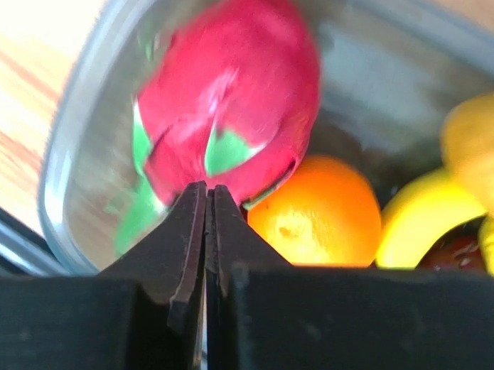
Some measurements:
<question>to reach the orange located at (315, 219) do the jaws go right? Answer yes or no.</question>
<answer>yes</answer>
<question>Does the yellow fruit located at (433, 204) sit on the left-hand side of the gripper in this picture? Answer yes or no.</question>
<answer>no</answer>
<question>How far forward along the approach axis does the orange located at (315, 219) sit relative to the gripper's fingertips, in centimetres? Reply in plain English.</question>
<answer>The forward distance from the fingertips along the tool axis to the orange located at (315, 219) is 3.5 cm.</answer>
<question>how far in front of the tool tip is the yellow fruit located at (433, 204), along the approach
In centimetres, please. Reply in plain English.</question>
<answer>The yellow fruit located at (433, 204) lies ahead of the gripper tips, along the gripper axis, by 4.8 cm.</answer>
